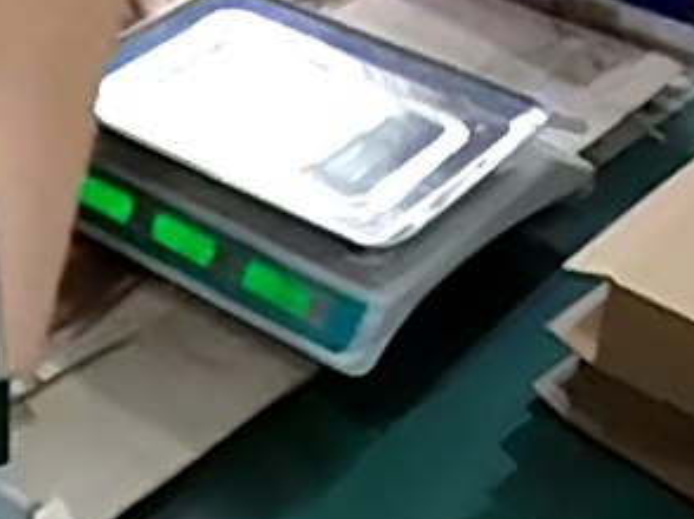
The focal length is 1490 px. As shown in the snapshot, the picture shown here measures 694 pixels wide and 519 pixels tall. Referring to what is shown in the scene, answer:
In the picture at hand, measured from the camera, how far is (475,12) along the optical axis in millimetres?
1412

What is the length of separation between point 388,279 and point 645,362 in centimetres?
17.2

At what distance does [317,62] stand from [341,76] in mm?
21

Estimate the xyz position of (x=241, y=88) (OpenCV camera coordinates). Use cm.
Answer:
(-7.7, -12.6, 108.9)

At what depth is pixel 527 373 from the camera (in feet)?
3.46

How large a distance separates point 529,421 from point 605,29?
1.653 ft

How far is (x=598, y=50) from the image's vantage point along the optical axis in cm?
135.6

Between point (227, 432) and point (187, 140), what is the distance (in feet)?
0.68

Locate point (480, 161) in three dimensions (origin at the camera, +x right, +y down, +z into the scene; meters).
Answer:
(0.101, -0.074, 1.126)

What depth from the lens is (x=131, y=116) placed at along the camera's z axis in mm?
1040

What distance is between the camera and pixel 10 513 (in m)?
0.87

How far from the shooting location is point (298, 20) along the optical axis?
3.757ft

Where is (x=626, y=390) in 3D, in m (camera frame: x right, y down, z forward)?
(0.182, 0.085, 0.979)

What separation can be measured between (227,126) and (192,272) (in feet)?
0.35

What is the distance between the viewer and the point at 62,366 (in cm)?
99.6

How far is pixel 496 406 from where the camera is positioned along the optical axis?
3.479 feet

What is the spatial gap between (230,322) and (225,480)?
135 mm

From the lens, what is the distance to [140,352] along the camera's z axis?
1026mm
